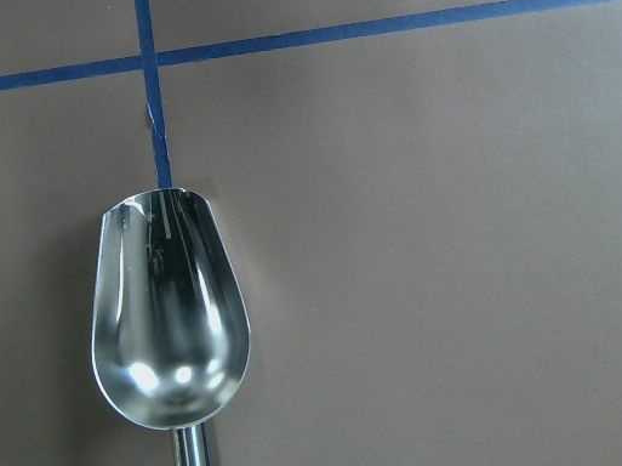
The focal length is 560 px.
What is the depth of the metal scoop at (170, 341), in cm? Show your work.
Physical size ~ 14.7 cm
Edge pixels: (170, 188), (170, 428)
Size in pixels = 428 - 188 = 240 px
Distance = focal length * physical size / size in pixels = 560 * 14.7 / 240 = 34.3 cm
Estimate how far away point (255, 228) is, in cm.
38.2
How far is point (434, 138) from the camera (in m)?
0.38
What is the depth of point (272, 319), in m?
0.38
